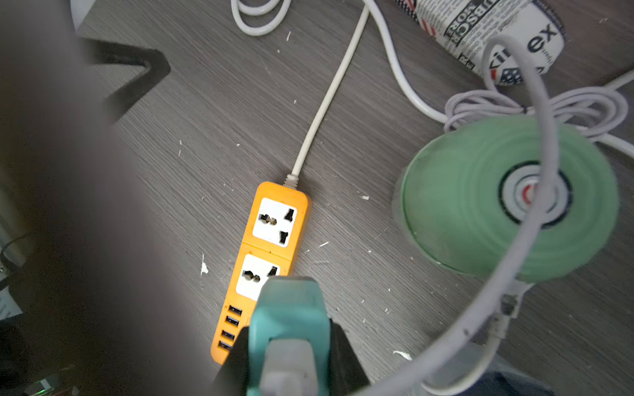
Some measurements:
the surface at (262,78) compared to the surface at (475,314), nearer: the surface at (475,314)
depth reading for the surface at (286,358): 7.1 centimeters
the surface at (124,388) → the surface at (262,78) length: 34.2 centimeters
